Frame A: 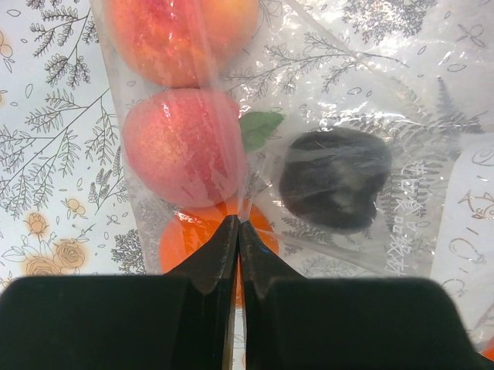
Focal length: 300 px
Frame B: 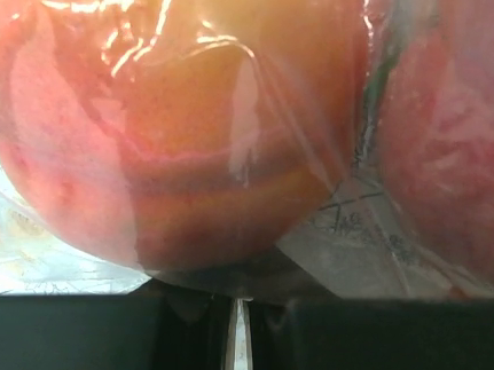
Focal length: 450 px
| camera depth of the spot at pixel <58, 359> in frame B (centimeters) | 3 |
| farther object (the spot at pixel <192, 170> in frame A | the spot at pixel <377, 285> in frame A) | spot at pixel <192, 170> in frame A |
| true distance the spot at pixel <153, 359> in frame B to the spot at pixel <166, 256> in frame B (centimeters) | 7 |
